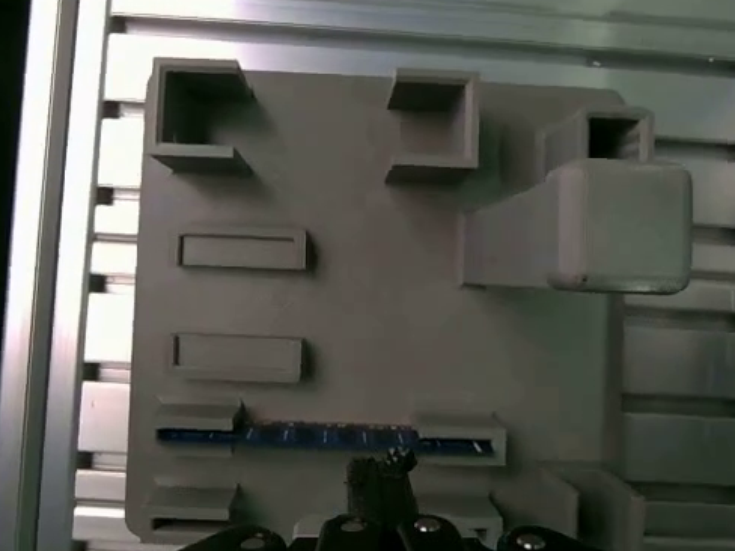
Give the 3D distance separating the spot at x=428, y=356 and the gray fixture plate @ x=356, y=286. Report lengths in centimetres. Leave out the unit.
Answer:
4
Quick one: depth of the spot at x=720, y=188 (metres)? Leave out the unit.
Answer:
0.28
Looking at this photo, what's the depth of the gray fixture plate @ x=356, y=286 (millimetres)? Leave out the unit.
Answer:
263
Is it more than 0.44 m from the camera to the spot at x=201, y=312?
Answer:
no
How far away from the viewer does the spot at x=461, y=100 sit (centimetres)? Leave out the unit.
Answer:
23
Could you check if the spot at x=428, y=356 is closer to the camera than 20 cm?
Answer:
no
